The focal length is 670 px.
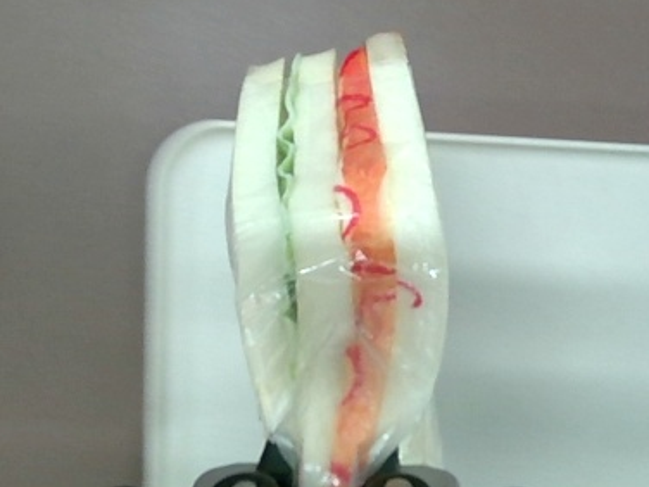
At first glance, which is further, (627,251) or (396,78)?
(627,251)

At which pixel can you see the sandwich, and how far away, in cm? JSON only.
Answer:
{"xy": [335, 299], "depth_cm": 14.3}

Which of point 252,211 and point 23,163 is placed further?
point 23,163

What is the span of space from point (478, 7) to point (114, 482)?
313 millimetres

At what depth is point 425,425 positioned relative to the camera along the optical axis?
0.153 metres

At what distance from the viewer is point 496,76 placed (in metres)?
0.333

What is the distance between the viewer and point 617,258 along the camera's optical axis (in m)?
0.341

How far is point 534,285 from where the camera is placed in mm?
345

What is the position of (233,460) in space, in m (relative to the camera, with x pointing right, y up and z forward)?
(-0.047, -0.115, 0.365)

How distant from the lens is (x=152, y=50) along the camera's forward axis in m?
0.340

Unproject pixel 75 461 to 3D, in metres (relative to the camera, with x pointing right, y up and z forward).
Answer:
(-0.131, -0.115, 0.372)

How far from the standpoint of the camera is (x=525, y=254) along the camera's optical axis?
343 mm

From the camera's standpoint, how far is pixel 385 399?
0.454 feet

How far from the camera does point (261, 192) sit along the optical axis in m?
0.153

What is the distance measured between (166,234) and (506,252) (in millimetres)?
175

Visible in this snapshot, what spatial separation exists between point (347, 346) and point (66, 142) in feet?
0.844

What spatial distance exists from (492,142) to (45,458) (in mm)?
287

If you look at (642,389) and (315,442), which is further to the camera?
(642,389)
